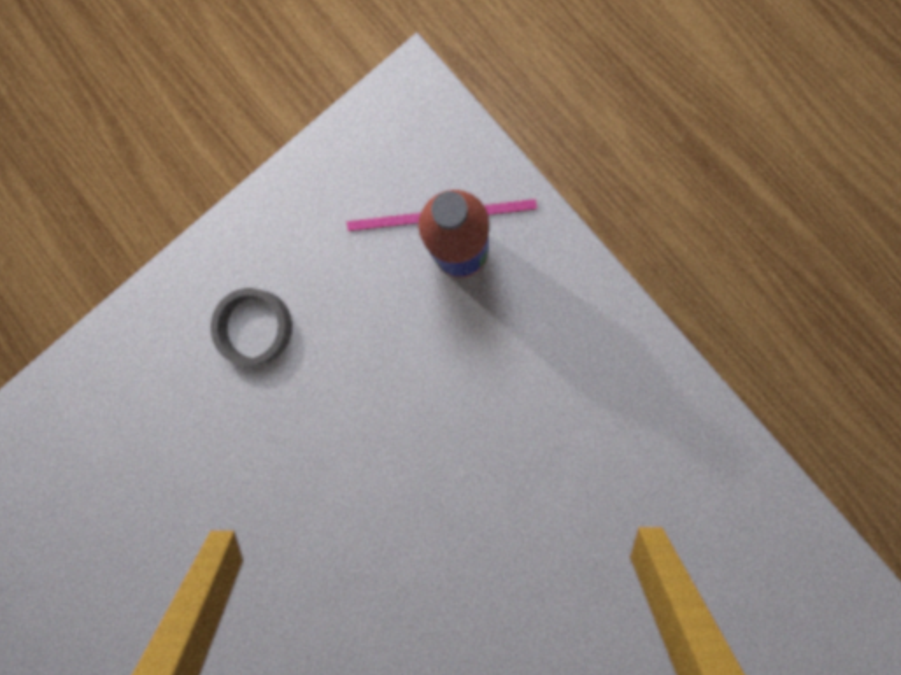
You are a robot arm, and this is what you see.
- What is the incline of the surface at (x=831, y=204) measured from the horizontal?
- 0 deg
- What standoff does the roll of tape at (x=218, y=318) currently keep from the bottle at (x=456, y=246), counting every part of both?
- 19.1 cm
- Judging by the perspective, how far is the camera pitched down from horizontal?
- 85 deg
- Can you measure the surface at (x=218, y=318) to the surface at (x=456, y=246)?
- 32.3 cm
